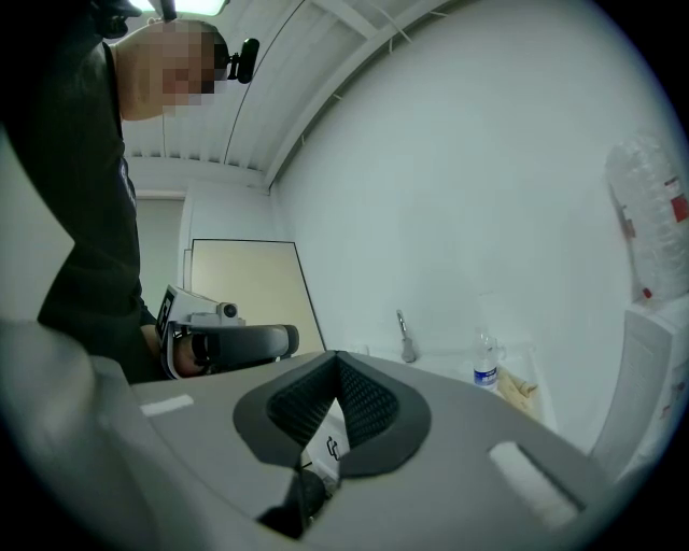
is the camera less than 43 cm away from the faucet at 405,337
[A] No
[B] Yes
[A]
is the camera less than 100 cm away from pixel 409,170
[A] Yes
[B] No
[A]
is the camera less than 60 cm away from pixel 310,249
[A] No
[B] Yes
[A]
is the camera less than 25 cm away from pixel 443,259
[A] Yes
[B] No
[B]
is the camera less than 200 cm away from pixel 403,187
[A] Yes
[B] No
[A]
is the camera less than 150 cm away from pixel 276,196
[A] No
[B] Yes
[A]
